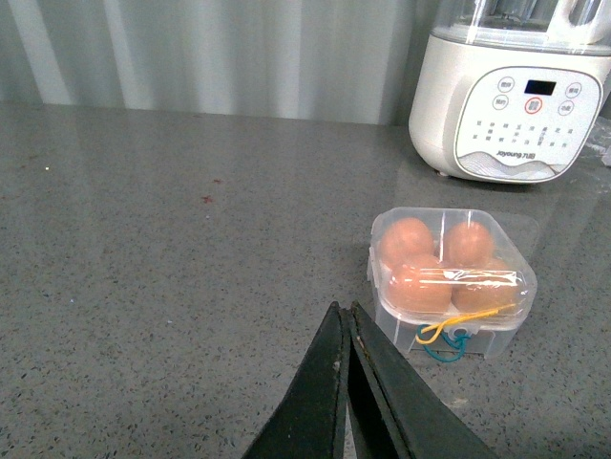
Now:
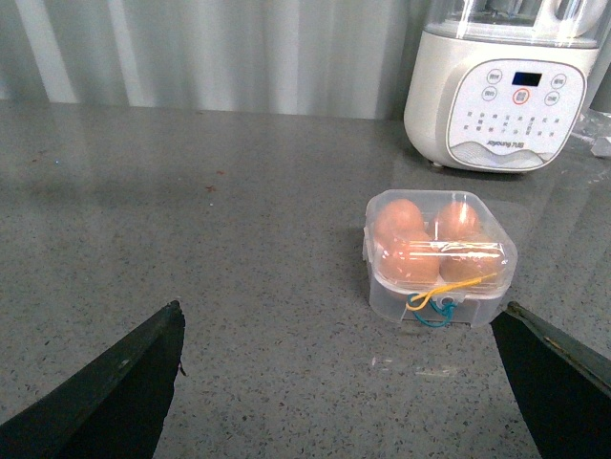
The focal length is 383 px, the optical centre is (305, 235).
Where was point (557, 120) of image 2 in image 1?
[570, 131]
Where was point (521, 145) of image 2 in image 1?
[532, 156]
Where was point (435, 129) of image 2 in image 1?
[442, 138]
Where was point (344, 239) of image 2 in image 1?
[347, 256]
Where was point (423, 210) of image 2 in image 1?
[432, 229]
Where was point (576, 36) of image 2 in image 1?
[590, 43]
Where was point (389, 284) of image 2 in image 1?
[396, 313]
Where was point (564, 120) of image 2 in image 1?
[578, 131]
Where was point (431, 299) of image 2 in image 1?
[443, 331]
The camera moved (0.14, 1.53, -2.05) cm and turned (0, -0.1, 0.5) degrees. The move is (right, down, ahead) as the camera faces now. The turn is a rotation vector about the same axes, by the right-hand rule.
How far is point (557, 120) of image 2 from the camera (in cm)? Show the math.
Match in image 1: (570, 131)
Lens distortion: small
Without the rotation = (570, 131) rotated by (0, 0.1, -0.5) degrees = (570, 129)
Parallax in x = 570 - 557 = 13 px
Pixels from centre = 570 - 305 = 265 px
Depth = (focal length * move right - pixels from centre * move ahead) / parallax = (383 * 0.14 - 265 * (-2.05)) / 13 = (53.62 - (-543.25)) / 13 = 596.87 / 13 = 45.9 cm
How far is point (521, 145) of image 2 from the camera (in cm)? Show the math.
Match in image 1: (532, 156)
Lens distortion: small
Without the rotation = (532, 156) rotated by (0, 0.1, -0.5) degrees = (532, 154)
Parallax in x = 532 - 521 = 11 px
Pixels from centre = 532 - 305 = 227 px
Depth = (focal length * move right - pixels from centre * move ahead) / parallax = (383 * 0.14 - 227 * (-2.05)) / 11 = (53.62 - (-465.35)) / 11 = 518.97 / 11 = 47.2 cm
